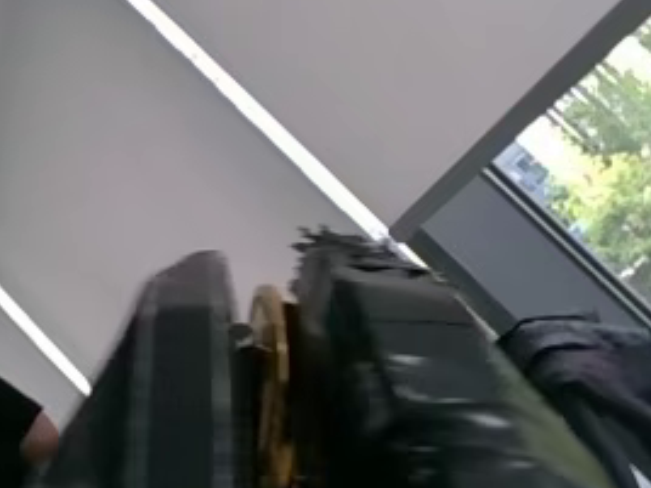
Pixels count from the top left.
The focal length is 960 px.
Is the spot at pixel (419, 447) at less than 100 millimetres from the camera? Answer yes or no.

yes

distance the spot at pixel (397, 32) and the spot at pixel (348, 195)

approximately 232 millimetres

Give me the range from the camera to the spot at pixel (363, 304).

approximately 76 millimetres

Which is the more faraway one, the spot at pixel (397, 32) or the spot at pixel (423, 472)?

the spot at pixel (397, 32)

What's the camera depth reading for the spot at pixel (348, 195)?

approximately 1198 millimetres

